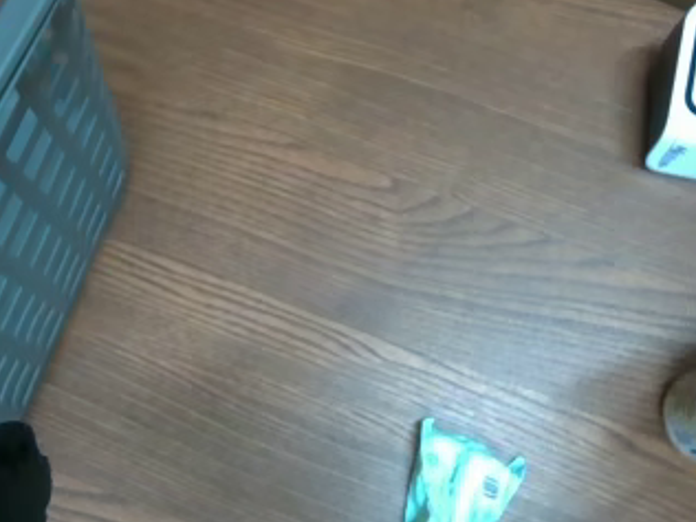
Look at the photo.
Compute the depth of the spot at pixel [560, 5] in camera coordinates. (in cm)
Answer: The depth of the spot at pixel [560, 5] is 61 cm.
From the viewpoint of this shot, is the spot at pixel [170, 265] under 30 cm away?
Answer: no
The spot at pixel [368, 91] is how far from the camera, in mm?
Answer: The spot at pixel [368, 91] appears at a camera distance of 585 mm.
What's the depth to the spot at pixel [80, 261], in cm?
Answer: From the lens, the spot at pixel [80, 261] is about 48 cm away.
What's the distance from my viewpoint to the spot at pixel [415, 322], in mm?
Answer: The spot at pixel [415, 322] has a depth from the camera of 538 mm.
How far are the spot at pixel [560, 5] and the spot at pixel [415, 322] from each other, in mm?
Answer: The segment joining the spot at pixel [560, 5] and the spot at pixel [415, 322] has a length of 316 mm.
